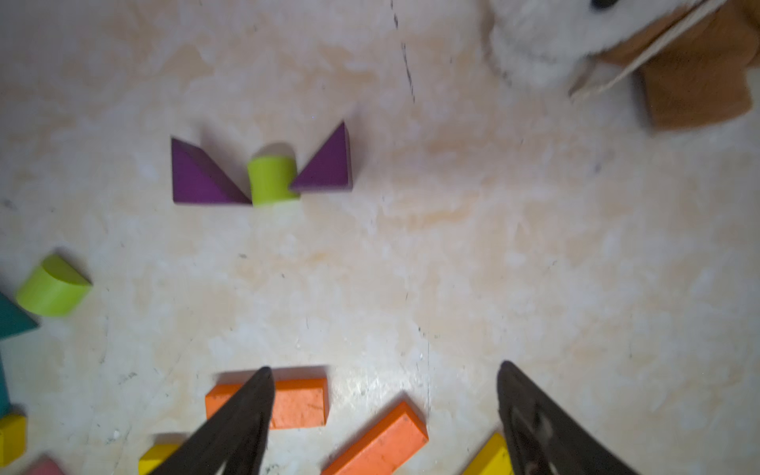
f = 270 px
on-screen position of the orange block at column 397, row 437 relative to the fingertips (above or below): below
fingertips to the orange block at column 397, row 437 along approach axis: 5 cm
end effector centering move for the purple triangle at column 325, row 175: 4 cm left / 4 cm up
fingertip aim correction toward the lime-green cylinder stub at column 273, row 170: 8 cm left / 4 cm up
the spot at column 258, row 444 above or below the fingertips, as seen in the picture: below
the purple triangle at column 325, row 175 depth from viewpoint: 18 cm
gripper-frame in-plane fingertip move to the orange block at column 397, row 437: 1 cm right / 13 cm down
